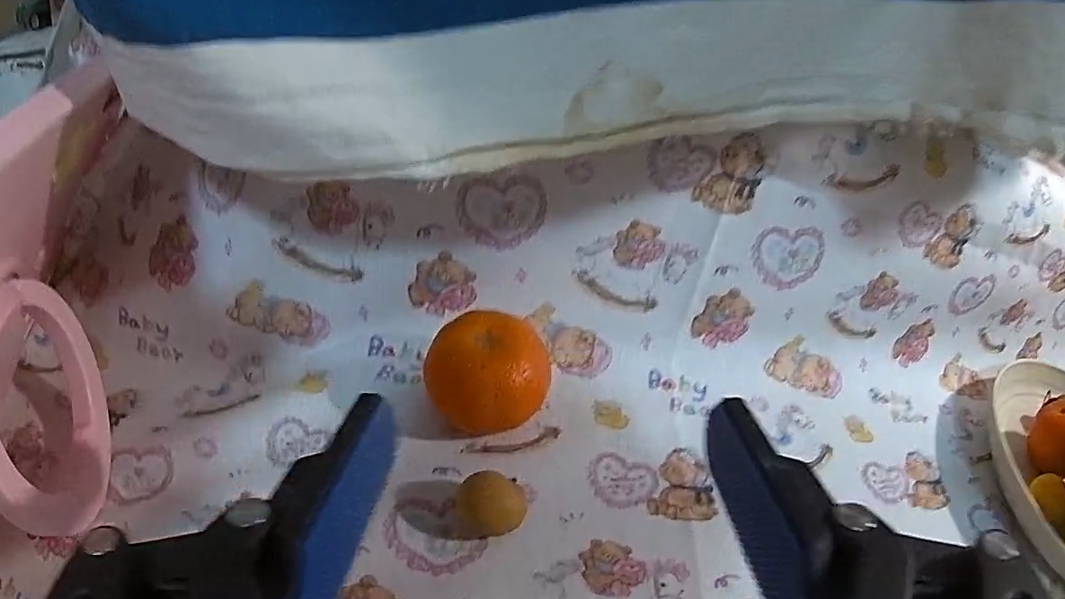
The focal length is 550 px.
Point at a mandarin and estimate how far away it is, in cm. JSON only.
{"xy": [485, 366], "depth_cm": 19.9}
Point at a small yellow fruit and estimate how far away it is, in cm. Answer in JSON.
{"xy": [491, 505], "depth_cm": 16.8}
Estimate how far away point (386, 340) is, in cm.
24.4
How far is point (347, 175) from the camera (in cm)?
14.9
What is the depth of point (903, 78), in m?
0.15
